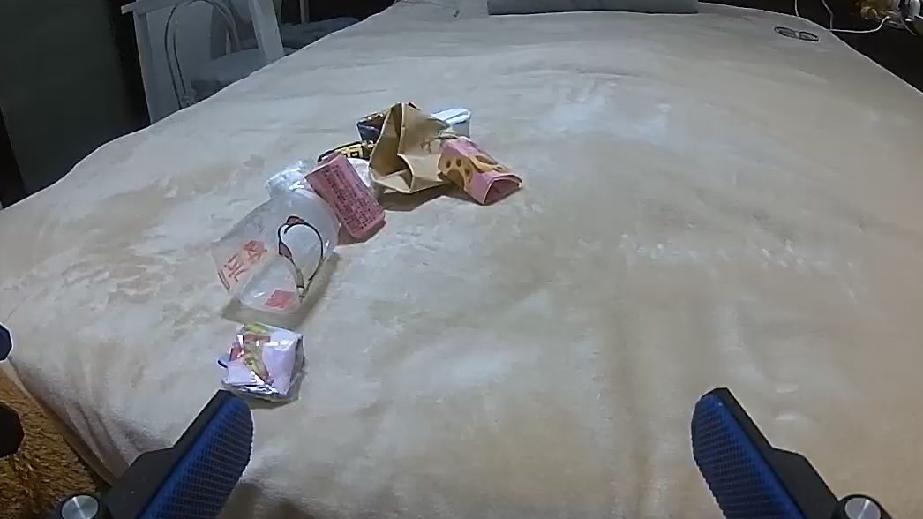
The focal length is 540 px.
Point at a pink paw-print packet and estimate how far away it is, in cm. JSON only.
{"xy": [474, 171], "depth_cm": 41.6}
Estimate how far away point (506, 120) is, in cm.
57.1
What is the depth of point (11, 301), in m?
0.382
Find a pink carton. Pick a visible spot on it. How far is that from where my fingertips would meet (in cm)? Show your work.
Where the fingertips would meet: pixel (470, 398), depth: about 12.9 cm
Pink carton: pixel (346, 187), depth: about 39.9 cm
Ahead = object depth - fingertip depth = 39.9 - 12.9 = 27.0 cm
Right of the fingertips: about -9.1 cm
Down from the fingertips: about -8.2 cm
Straight-line distance = sqrt(ahead^2 + right^2 + down^2) = sqrt(27.0^2 + (-9.1)^2 + (-8.2)^2) = 29.6 cm
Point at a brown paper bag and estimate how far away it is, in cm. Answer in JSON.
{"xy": [408, 154], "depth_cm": 44.5}
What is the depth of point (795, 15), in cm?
159.5
